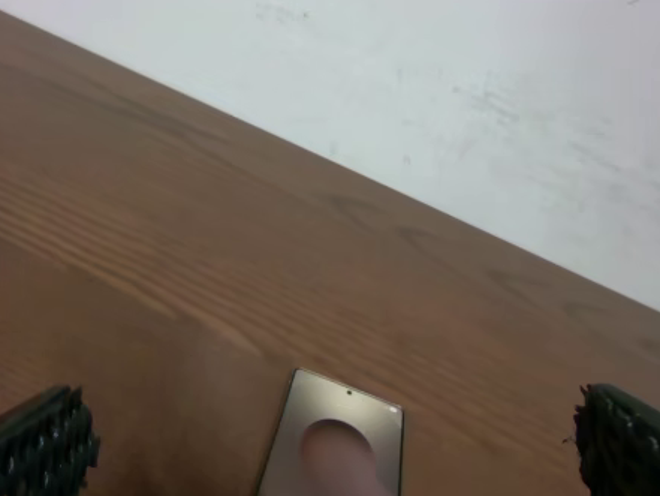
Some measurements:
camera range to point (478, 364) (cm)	40
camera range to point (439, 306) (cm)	45
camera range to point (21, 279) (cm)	29
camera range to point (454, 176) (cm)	59
